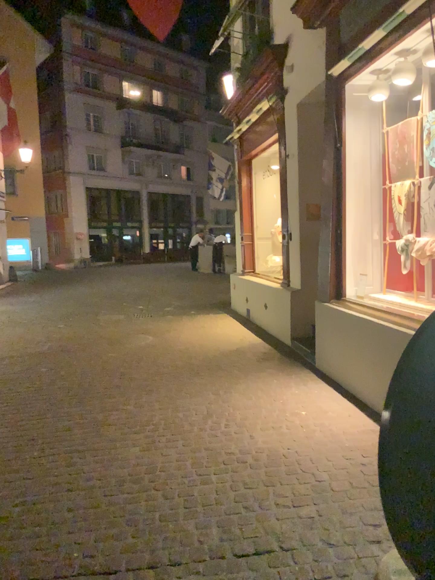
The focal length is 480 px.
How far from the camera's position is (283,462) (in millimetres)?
3029

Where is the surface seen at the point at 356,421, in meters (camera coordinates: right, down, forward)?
(1.03, 1.02, 3.57)

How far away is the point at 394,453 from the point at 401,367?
253 millimetres

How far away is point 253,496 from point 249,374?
7.50ft

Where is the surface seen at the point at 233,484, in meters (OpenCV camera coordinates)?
(0.10, 1.17, 2.81)

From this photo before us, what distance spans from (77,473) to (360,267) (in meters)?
3.05

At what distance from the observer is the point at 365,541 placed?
223 cm

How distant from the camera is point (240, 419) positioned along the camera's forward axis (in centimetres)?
378

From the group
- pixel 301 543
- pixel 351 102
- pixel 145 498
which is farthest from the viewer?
pixel 351 102

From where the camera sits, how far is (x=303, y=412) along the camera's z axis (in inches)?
150

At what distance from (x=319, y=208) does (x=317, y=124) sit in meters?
0.85

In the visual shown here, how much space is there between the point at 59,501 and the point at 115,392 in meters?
1.88

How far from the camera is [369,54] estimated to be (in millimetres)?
3869

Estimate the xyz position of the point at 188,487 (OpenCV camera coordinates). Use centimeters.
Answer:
(-17, 119, 283)

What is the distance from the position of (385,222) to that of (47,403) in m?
3.49

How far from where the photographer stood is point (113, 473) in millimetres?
3070

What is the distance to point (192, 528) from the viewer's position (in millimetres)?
2451

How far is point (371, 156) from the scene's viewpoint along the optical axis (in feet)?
14.7

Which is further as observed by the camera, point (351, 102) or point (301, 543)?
point (351, 102)

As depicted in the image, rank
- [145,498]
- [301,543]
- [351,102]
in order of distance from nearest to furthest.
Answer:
[301,543] < [145,498] < [351,102]

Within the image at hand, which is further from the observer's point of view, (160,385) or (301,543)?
(160,385)

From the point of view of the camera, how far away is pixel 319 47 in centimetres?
491
